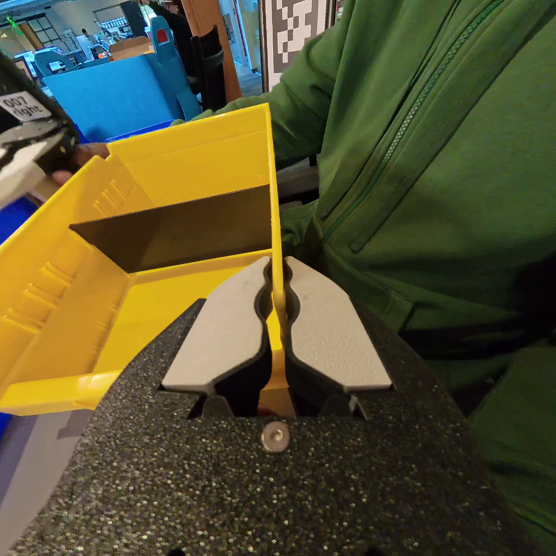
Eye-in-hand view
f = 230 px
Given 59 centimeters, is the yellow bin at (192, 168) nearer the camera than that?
yes
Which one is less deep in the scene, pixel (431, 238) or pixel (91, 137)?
pixel (431, 238)
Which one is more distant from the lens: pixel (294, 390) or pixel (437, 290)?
pixel (437, 290)
